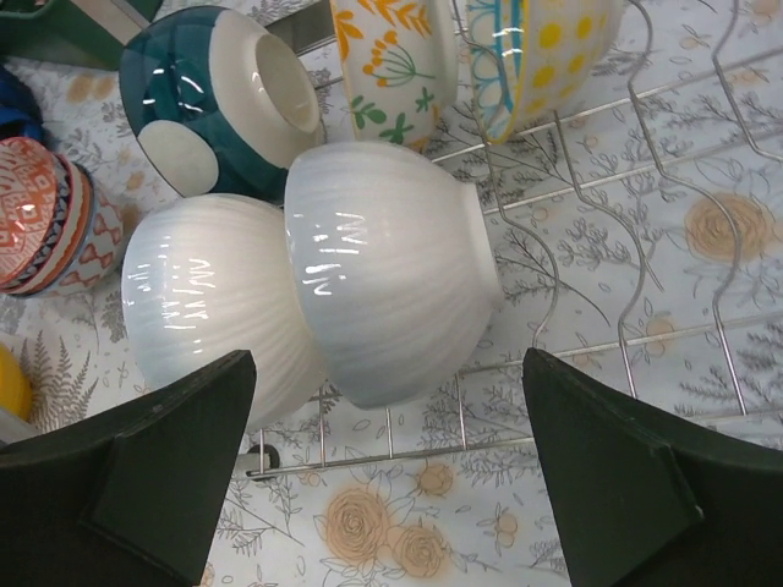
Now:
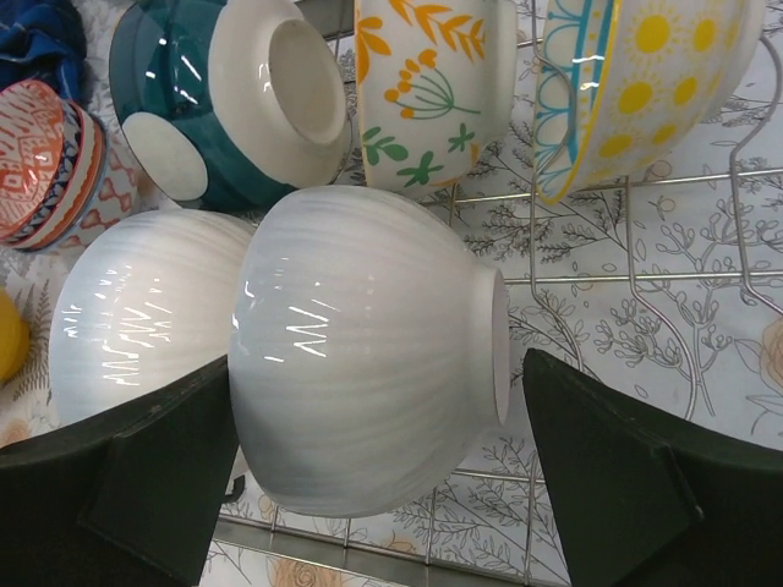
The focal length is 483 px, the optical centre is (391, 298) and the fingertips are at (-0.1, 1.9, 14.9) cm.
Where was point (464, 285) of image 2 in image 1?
[459, 205]
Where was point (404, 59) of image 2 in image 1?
[373, 40]
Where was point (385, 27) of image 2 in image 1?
[356, 17]
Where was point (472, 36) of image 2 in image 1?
[420, 18]
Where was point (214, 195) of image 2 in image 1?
[224, 184]
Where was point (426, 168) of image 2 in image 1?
[401, 128]
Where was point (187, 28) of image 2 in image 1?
[183, 52]
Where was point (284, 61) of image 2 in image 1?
[267, 68]
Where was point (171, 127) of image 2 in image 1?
[185, 128]
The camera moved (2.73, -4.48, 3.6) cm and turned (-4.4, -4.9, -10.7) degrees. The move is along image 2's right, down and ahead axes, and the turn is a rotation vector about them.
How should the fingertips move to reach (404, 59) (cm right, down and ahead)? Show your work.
In image 1: (373, 40)
Lens distortion: small
Corrected for the turn = (373, 40) rotated by (4.4, 4.9, 10.7) degrees = (469, -6)
Shift in x = 469 - 404 = 65 px
Pixels from centre = 469 - 391 = 78 px
Depth = (focal length · move right - pixels from centre · move ahead) / shift = (483 · 2.73 - 78 · 3.6) / 65 = (1318.59 - 280.8) / 65 = 1037.79 / 65 = 16.0 cm
Right of the camera = (x - centre x) · depth / focal length = (404 - 391) · 16.0 / 483 = 0.4 cm
Down from the camera = (y - centre y) · depth / focal length = (59 - 298) · 16.0 / 483 = -7.9 cm
Offset = (right, down, depth) - fingertips = (0.4, -7.9, 16.0) - (-0.1, 1.9, 14.9) = (0.5, -9.8, 1.1) cm
If I closed now, would that point be between the fingertips? no
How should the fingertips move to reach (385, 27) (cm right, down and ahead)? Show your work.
In image 1: (356, 17)
Lens distortion: small
Corrected for the turn = (356, 17) rotated by (4.4, 4.9, 10.7) degrees = (456, -33)
Shift in x = 456 - 385 = 71 px
Pixels from centre = 456 - 391 = 65 px
Depth = (focal length · move right - pixels from centre · move ahead) / shift = (483 · 2.73 - 65 · 3.6) / 71 = (1318.59 - 234) / 71 = 1084.59 / 71 = 15.3 cm
Right of the camera ≈ -0.2 cm
Down from the camera ≈ -8.7 cm
Offset = (right, down, depth) - fingertips = (-0.2, -8.7, 15.3) - (-0.1, 1.9, 14.9) = (-0.1, -10.6, 0.4) cm
If I closed now, would that point be between the fingertips? no
